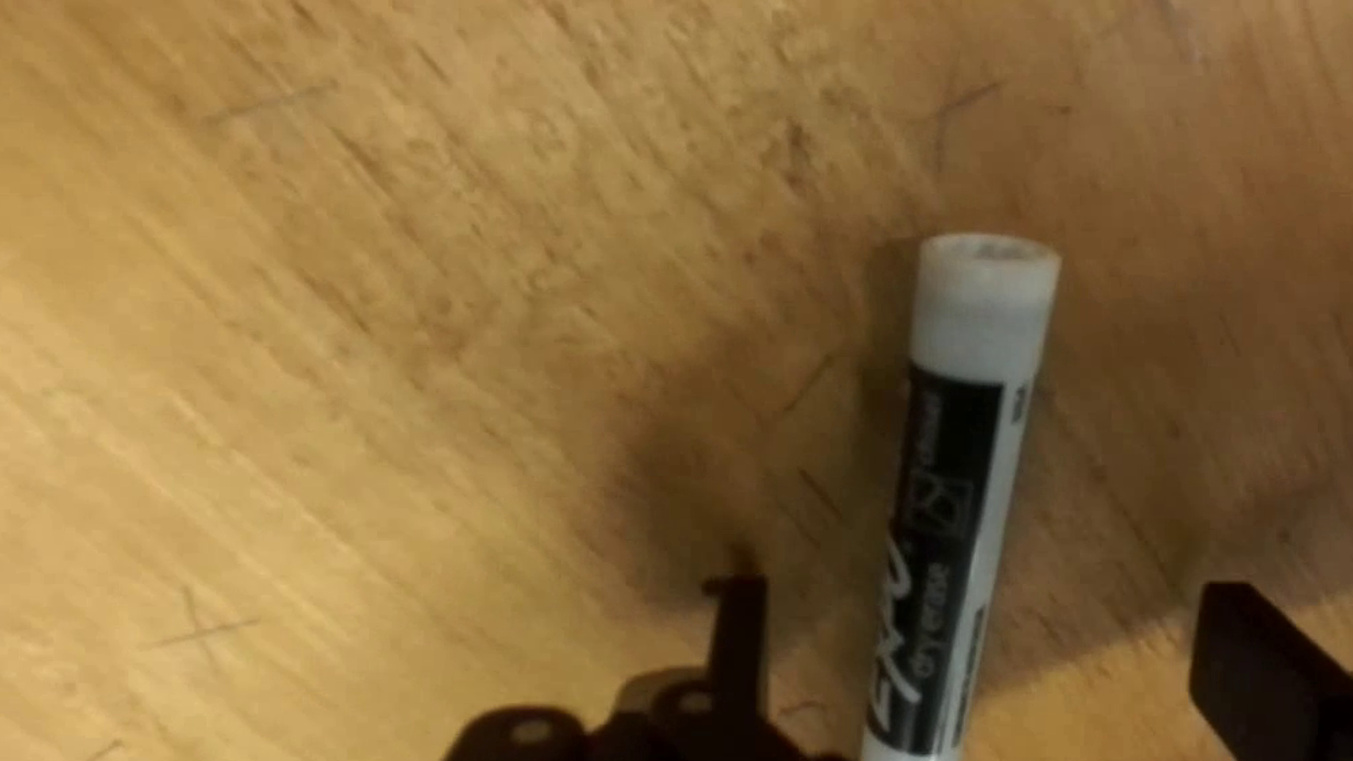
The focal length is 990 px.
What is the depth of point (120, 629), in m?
0.163
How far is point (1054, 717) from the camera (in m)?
0.179
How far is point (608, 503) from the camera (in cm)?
15.5
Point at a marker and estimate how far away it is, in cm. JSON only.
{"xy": [988, 275], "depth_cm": 12.5}
